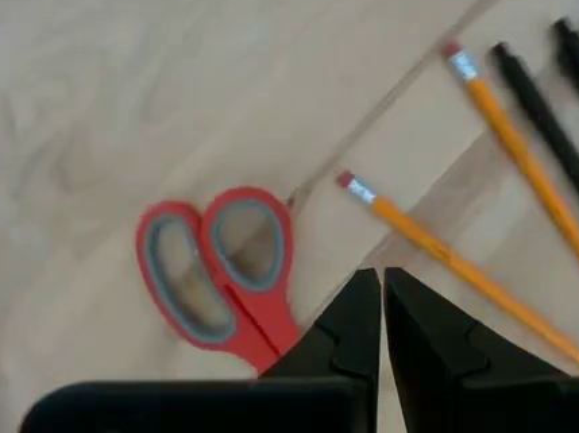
If the orange pencil at <463, 266> is nudged a bit to the right in the camera view, does the horizontal gap between it and the red-handled scissors at <219, 275> shrink?
no
To check whether a tray fits between them, you run a ruler from the orange pencil at <463, 266> toward the red-handled scissors at <219, 275>. Which way in the picture does it point, left or right?
left
